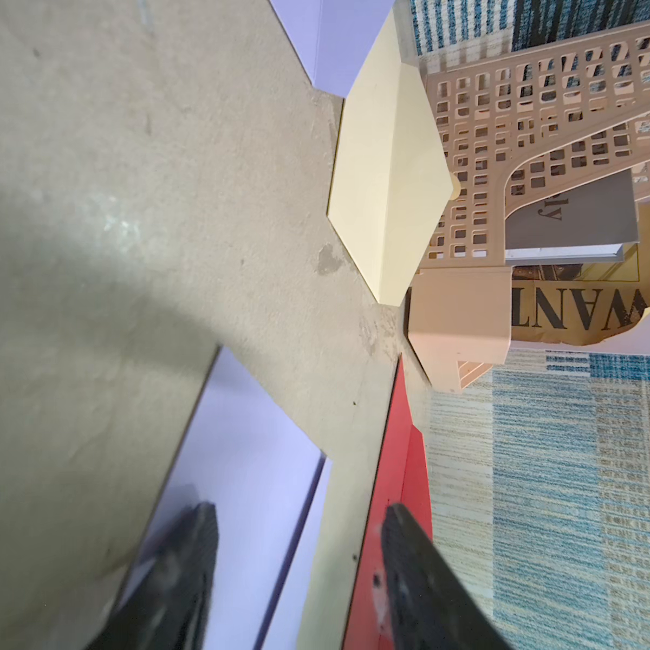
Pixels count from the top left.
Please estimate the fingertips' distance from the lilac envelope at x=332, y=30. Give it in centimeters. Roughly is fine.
18 cm.
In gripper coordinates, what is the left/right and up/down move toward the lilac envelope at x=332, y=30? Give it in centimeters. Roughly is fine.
Right 1 cm; up 12 cm.
